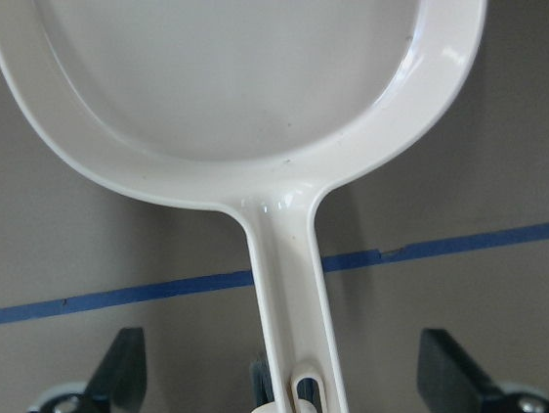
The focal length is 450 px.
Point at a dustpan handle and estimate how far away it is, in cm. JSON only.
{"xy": [278, 227], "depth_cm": 21.4}
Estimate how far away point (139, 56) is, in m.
0.232
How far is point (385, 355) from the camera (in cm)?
28.2
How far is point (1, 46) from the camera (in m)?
0.204
